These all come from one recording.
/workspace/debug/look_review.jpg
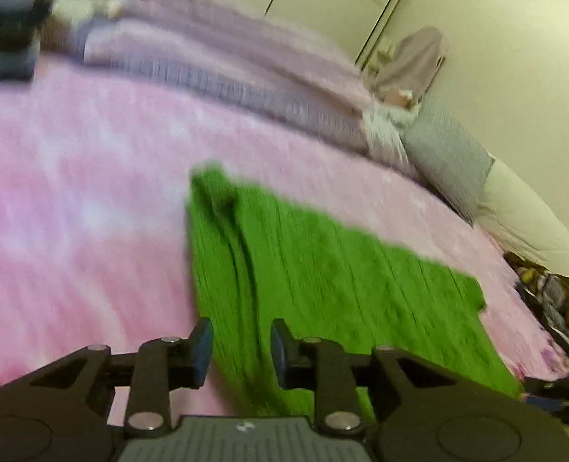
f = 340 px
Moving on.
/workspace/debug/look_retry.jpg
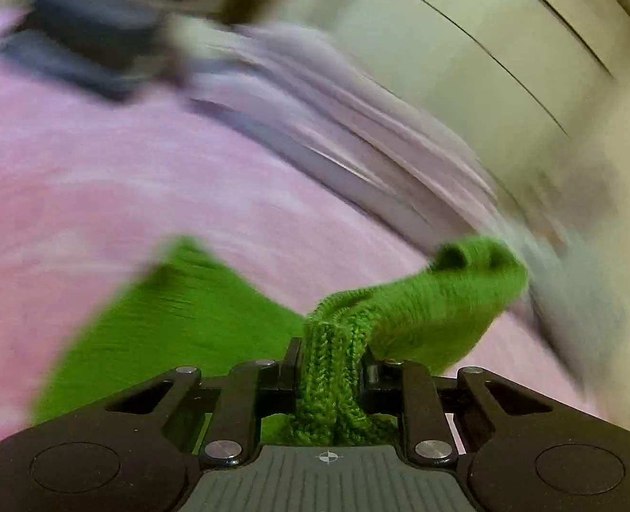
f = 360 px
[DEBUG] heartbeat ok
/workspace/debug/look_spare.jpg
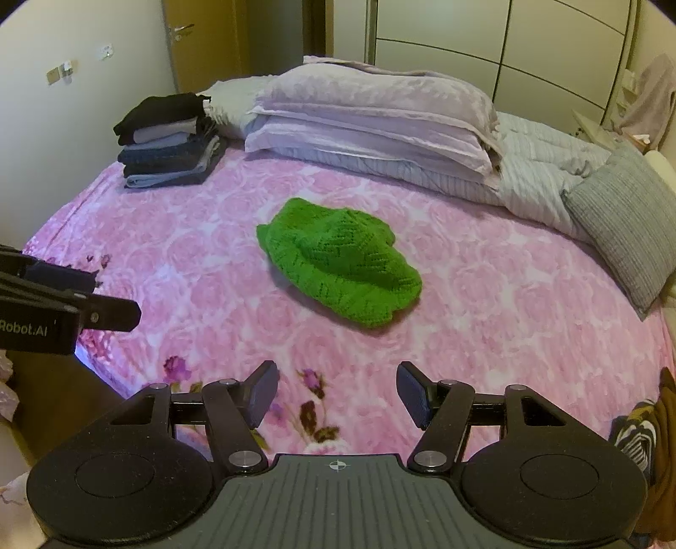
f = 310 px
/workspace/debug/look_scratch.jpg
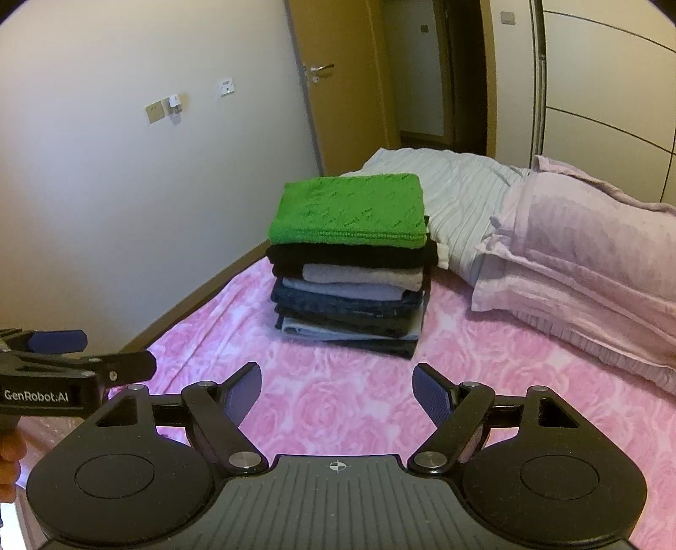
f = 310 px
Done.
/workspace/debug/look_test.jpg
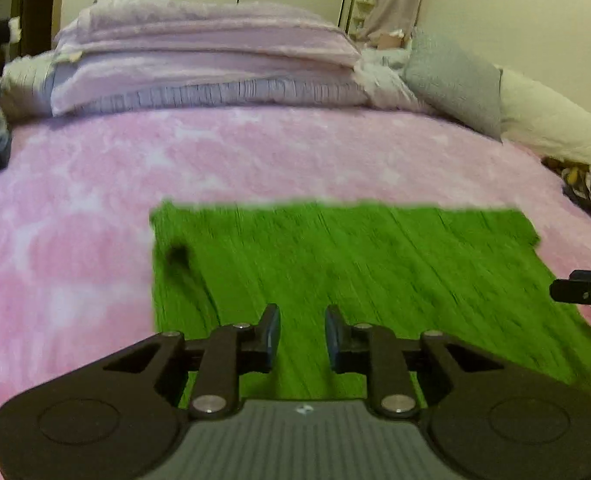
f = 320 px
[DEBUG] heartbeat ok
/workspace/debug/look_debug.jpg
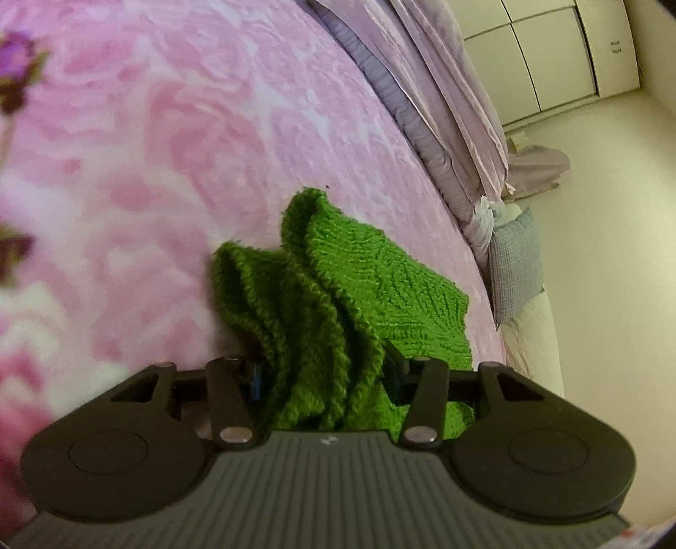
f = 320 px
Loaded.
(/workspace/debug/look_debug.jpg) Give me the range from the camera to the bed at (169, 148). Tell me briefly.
The bed at (169, 148) is at a depth of 5.2 in.

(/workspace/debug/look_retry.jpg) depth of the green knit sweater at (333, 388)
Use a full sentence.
Seen from the camera, the green knit sweater at (333, 388) lies at a depth of 3.7 in.

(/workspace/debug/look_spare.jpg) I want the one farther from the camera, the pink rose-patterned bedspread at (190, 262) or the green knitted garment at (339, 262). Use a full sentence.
Comparing the pink rose-patterned bedspread at (190, 262) with the green knitted garment at (339, 262), the object at greater depth is the pink rose-patterned bedspread.

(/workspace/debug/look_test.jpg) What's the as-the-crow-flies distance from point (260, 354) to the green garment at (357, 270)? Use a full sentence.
The distance separating point (260, 354) and the green garment at (357, 270) is roughly 6.1 in.

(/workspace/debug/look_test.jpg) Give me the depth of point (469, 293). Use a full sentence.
Relative to the camera, point (469, 293) sits at a depth of 9.1 in.

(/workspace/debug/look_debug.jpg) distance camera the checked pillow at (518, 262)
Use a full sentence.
The range from the camera to the checked pillow at (518, 262) is 42.3 in.

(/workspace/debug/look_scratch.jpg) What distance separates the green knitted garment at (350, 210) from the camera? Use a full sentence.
The image puts the green knitted garment at (350, 210) at a depth of 20.6 in.

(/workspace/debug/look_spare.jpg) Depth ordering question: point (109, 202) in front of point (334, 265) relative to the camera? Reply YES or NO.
NO

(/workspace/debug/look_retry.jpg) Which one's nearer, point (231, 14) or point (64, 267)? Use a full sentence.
Of point (231, 14) and point (64, 267), the shallower in depth is point (64, 267).

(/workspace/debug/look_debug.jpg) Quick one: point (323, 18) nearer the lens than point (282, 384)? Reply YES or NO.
NO

